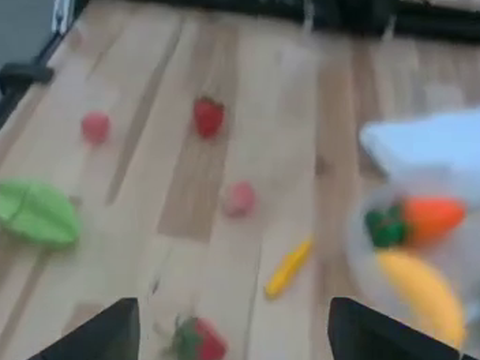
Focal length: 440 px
(1) aligned with the strawberry at pixel 209,111 within 0.011 m?
Solution: No
(2) How much approach distance remains between the fingertips and the yellow stick in meters? Just the number.
Solution: 0.233
(3) Right or left: which way to slide the gripper toward the banana at pixel 420,284?
Solution: right
(4) Which side would I find the carrot on relative to my fingers, left or right?
Solution: right
(5) How far ahead, along the approach direction, is the banana at pixel 420,284 from the gripper fingers in meters? Just the number.
Solution: 0.187
(6) Tell me whether the jaws would still fall short of the strawberry at pixel 209,111 once pushed 0.8 m along their axis.
Solution: No
